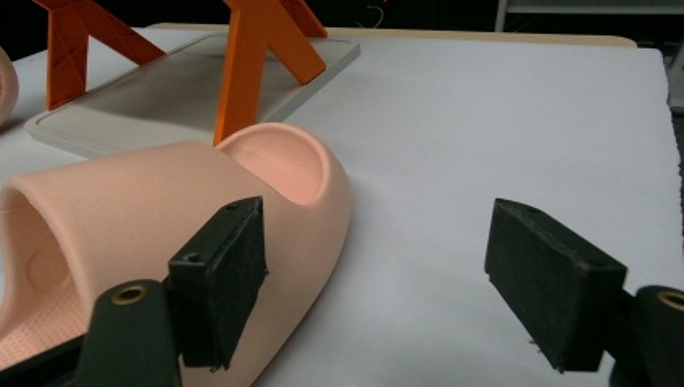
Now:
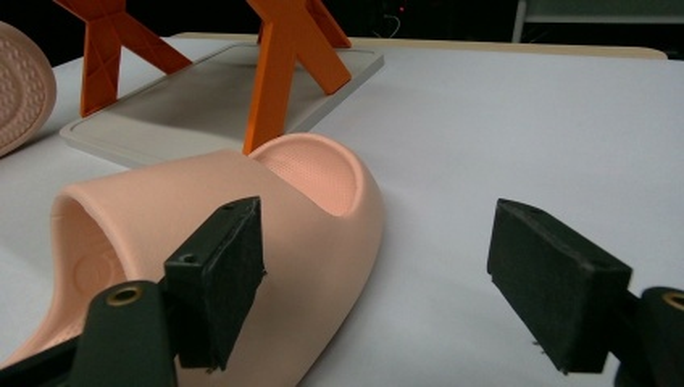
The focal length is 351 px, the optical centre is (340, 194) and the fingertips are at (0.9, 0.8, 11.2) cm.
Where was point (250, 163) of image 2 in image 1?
[213, 153]
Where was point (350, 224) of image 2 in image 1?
[315, 213]
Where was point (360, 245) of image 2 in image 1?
[326, 234]
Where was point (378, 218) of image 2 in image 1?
[345, 207]
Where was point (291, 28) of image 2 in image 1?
[261, 16]
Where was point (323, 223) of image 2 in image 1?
[287, 212]
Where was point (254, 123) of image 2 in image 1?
[223, 114]
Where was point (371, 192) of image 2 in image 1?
[338, 181]
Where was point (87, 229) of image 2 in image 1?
[39, 223]
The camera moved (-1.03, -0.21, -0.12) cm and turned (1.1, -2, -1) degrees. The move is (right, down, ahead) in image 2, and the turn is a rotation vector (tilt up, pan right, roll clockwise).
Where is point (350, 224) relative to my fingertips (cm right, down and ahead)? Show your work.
Match in image 1: (315, 213)
Lens distortion: small
Corrected for the turn = (315, 213) rotated by (-1.1, 2, 1) degrees = (327, 219)
Disparity in x = 327 - 350 = -23 px
Pixels from centre = 327 - 340 = -13 px
Depth = (focal length * move right - pixels from centre * move ahead) / disparity = (351 * (-1.03) - (-13) * (-0.12)) / (-23) = (-361.53 - 1.56) / (-23) = -363.09 / (-23) = 15.8 cm
Right of the camera = (x - centre x) * depth / focal length = (350 - 340) * 15.8 / 351 = 0.5 cm
Down from the camera = (y - centre y) * depth / focal length = (224 - 194) * 15.8 / 351 = 1.4 cm
From the fingertips = (right, down, depth) - fingertips = (0.5, 1.4, 15.8) - (0.9, 0.8, 11.2) = (-0.4, 0.6, 4.6) cm
Between the fingers? no
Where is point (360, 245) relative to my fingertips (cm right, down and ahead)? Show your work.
Match in image 1: (326, 234)
Lens distortion: small
Corrected for the turn = (326, 234) rotated by (-1.1, 2, 1) degrees = (337, 241)
Disparity in x = 337 - 360 = -23 px
Pixels from centre = 337 - 340 = -3 px
Depth = (focal length * move right - pixels from centre * move ahead) / disparity = (351 * (-1.03) - (-3) * (-0.12)) / (-23) = (-361.53 - 0.36) / (-23) = -361.89 / (-23) = 15.7 cm
Right of the camera = (x - centre x) * depth / focal length = (360 - 340) * 15.7 / 351 = 0.9 cm
Down from the camera = (y - centre y) * depth / focal length = (245 - 194) * 15.7 / 351 = 2.3 cm
From the fingertips = (right, down, depth) - fingertips = (0.9, 2.3, 15.7) - (0.9, 0.8, 11.2) = (0.0, 1.5, 4.5) cm
Between the fingers? no
